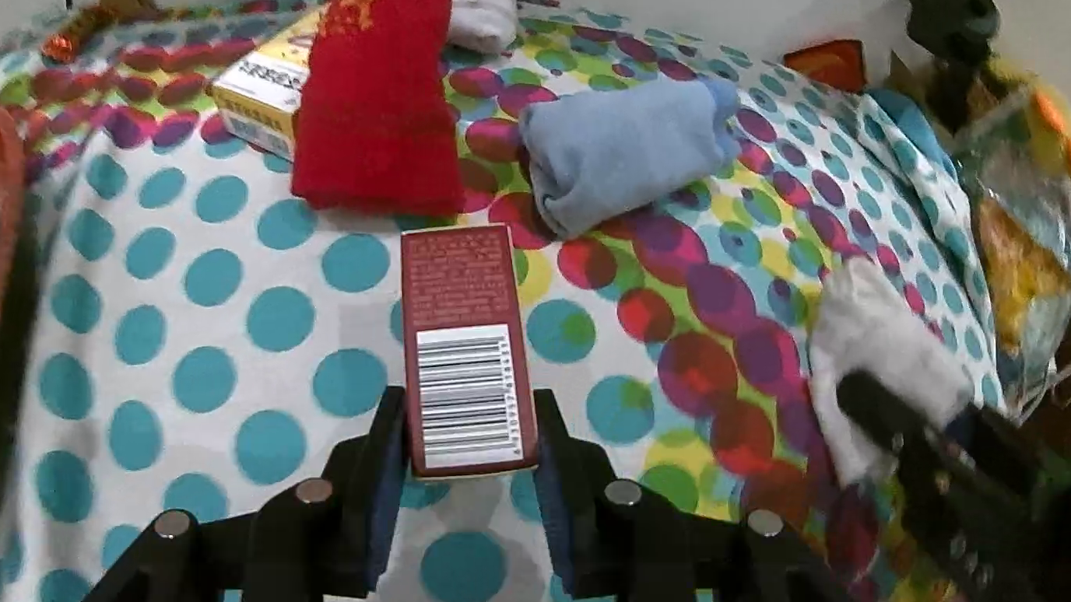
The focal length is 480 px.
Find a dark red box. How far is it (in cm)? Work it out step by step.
Location: (464, 327)
Edge pixels: (451, 227), (476, 476)
Span in pixels = √((476 - 451)² + (476 - 227)²) = 250 px
Physical span ≈ 6.0 cm
Depth = focal length × physical span / span in pixels = 480 × 6.0 / 250 = 11.5 cm
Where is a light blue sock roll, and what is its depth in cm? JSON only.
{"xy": [623, 156], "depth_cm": 16.1}
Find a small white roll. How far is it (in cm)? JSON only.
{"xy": [483, 8], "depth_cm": 21.5}
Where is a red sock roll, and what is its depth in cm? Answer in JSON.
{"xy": [382, 102], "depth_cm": 14.1}
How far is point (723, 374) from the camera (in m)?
0.16
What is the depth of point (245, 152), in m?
0.20
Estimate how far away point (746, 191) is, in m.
0.21
